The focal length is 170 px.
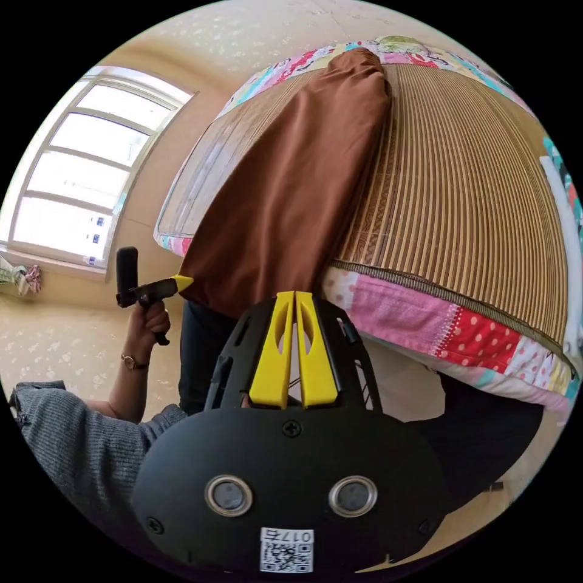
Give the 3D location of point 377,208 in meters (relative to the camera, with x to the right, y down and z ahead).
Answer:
(0.101, -0.107, 0.172)

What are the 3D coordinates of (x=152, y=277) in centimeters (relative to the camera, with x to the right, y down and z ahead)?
(-122.4, -18.0, 119.4)

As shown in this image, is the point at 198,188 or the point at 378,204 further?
the point at 198,188

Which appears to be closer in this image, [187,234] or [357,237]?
[357,237]

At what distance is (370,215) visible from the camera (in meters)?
0.176

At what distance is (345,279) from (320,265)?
3.4 centimetres

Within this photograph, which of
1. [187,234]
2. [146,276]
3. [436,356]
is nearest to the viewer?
[436,356]

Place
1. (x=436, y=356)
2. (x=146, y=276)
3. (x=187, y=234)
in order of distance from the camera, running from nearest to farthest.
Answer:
1. (x=436, y=356)
2. (x=187, y=234)
3. (x=146, y=276)

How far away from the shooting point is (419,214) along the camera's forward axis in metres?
0.144

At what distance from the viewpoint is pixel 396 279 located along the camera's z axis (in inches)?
6.07

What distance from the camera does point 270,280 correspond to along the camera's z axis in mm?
225

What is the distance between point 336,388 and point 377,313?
0.135 m

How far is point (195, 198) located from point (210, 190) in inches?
4.25

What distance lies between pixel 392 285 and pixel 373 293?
0.072 feet

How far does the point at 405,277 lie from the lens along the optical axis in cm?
14.9

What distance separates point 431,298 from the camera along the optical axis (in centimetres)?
13.5

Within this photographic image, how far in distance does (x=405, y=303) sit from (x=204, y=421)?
0.183m

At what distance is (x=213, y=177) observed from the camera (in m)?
0.438

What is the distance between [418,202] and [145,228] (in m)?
1.674

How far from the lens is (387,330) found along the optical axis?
171 millimetres

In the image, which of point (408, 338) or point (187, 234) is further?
point (187, 234)

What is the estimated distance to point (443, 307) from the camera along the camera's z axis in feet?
0.418

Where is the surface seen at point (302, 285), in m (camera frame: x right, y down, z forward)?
(0.012, -0.016, 0.204)
